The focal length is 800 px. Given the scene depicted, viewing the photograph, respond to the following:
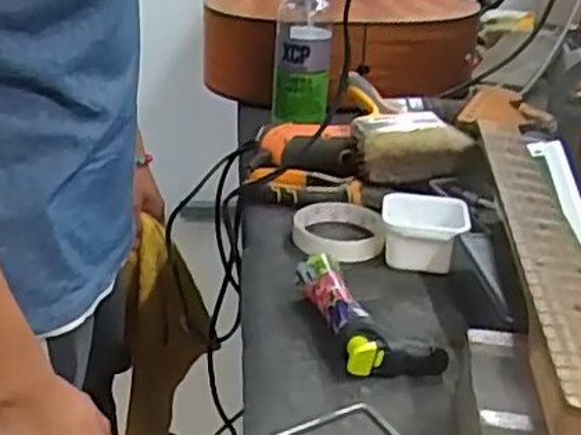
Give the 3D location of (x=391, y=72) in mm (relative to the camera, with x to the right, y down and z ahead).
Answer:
(135, -193, 1070)

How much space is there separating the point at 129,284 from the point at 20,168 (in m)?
0.43

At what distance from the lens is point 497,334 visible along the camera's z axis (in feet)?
1.68

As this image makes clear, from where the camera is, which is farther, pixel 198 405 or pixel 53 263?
pixel 198 405

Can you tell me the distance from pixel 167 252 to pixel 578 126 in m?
0.51

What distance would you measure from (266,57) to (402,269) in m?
0.41

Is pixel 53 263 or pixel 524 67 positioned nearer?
pixel 53 263

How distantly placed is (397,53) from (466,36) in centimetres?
10.8

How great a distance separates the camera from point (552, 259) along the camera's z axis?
544 mm

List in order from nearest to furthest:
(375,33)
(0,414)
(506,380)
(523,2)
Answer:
(506,380)
(0,414)
(375,33)
(523,2)

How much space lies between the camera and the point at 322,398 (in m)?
0.53

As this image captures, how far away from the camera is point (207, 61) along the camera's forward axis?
40.58 inches

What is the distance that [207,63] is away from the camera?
1.04 m

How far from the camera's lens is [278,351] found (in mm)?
582

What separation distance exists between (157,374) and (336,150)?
45.2 centimetres

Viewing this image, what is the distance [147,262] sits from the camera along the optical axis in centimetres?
100.0

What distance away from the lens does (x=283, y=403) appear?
20.51 inches

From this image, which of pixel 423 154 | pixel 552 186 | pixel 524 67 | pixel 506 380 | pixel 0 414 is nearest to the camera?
pixel 506 380

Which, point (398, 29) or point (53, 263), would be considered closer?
point (53, 263)

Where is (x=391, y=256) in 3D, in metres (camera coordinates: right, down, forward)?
(0.087, 0.034, 0.688)

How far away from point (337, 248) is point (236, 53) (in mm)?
393

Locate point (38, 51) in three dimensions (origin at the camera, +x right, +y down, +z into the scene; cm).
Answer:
(-19.1, -12.5, 59.5)

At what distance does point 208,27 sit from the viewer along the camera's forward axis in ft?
3.36
